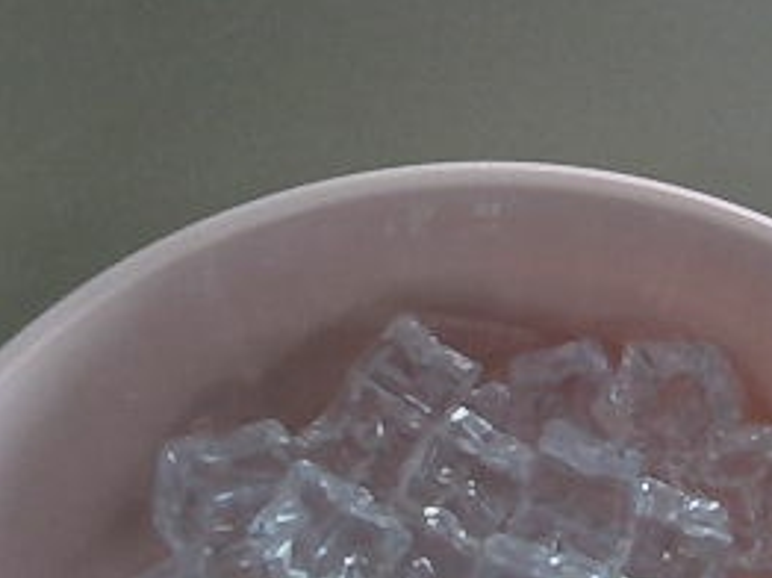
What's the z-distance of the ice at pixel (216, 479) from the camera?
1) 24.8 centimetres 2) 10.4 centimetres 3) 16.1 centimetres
1
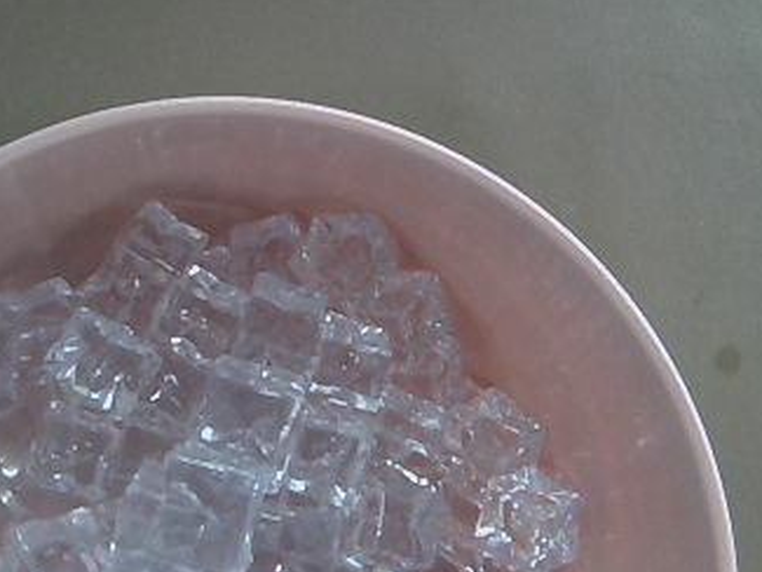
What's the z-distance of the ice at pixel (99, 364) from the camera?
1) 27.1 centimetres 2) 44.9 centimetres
1
